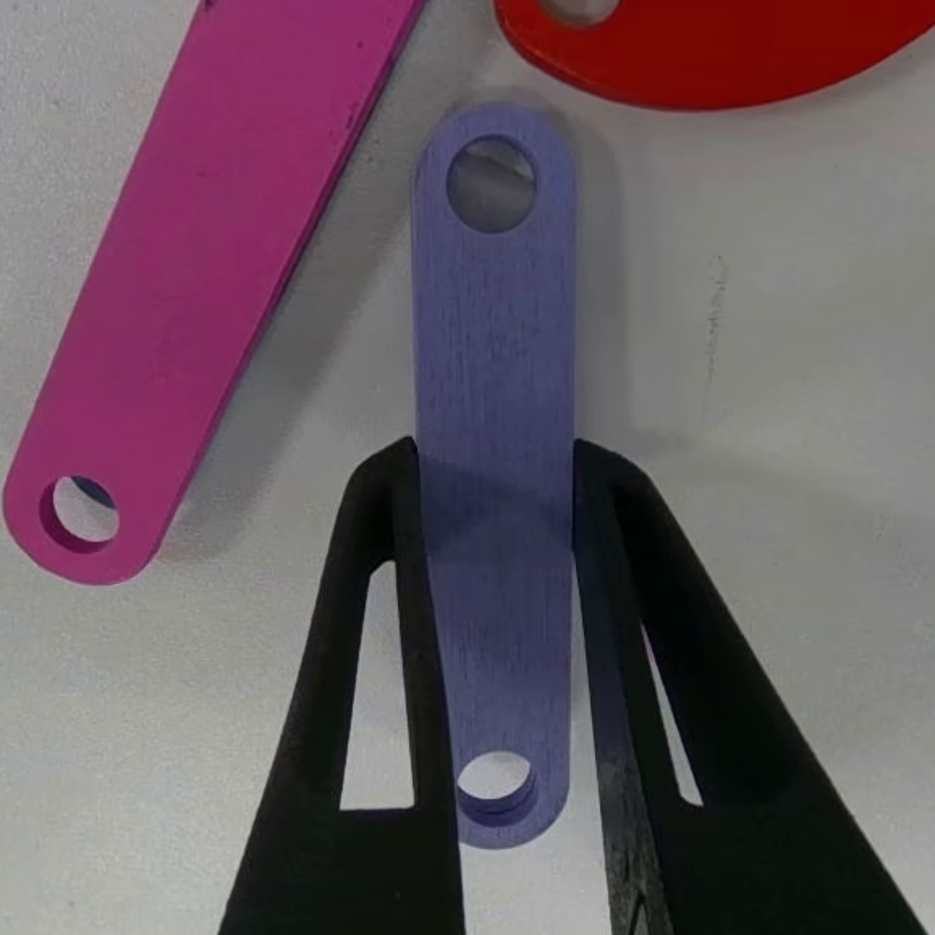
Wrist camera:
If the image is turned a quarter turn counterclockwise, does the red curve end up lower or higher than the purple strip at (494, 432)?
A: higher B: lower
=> A
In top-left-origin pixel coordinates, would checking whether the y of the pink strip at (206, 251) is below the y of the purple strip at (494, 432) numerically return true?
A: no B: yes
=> B
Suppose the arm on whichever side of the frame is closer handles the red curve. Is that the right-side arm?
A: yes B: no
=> A
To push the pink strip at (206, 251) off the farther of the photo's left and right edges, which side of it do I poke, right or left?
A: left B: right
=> A
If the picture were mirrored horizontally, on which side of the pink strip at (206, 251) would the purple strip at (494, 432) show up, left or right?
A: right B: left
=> B
